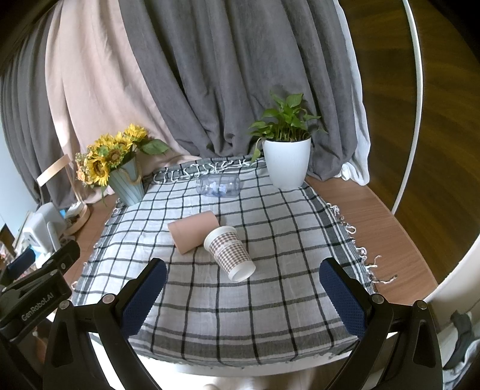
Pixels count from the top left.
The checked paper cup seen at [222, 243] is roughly six centimetres across.
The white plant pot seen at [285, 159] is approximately twelve centimetres in width.
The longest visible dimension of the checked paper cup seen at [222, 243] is eleven centimetres.
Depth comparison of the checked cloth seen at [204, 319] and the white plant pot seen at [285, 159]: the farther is the white plant pot.
